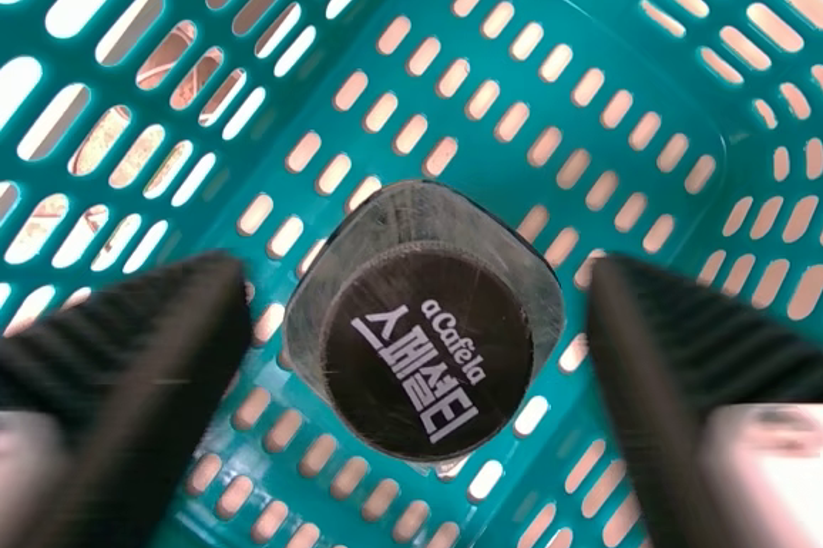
Estimate the black cap's real width, not how big it looks in the image. A grasp on the black cap requires a jaw opening of about 4 centimeters.
Work out how far the teal basket at column 657, row 71 is from the black cap at column 425, row 332. The direct distance between the teal basket at column 657, row 71 and the black cap at column 425, row 332 works out to 23 centimeters.
